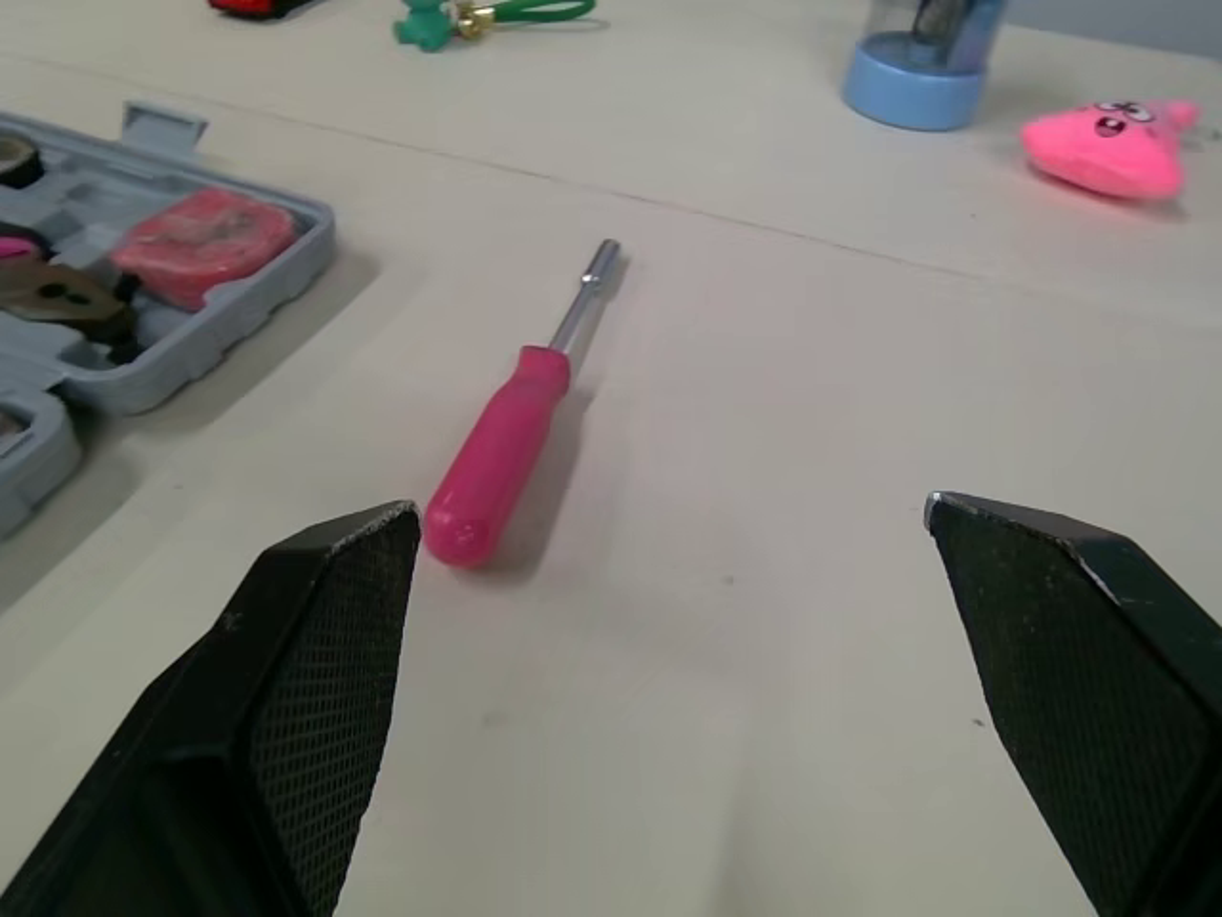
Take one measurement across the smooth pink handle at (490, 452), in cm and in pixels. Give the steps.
Actual span ≈ 2.0 cm
Endpoints: (467, 441), (529, 470)
Span in pixels = √((529 − 467)² + (470 − 441)²) = 68 px
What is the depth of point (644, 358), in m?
0.267
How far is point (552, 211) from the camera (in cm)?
33.5
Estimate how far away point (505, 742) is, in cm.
17.1
